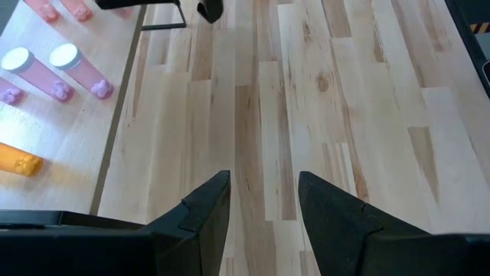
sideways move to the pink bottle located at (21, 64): Left by 0.22 m
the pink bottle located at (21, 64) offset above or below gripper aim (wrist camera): Up by 0.04 m
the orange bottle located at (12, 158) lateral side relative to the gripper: Left
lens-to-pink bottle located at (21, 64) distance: 0.23 m
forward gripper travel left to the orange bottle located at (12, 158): 0.14 m
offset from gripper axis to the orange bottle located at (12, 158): Left by 0.25 m, down by 0.05 m
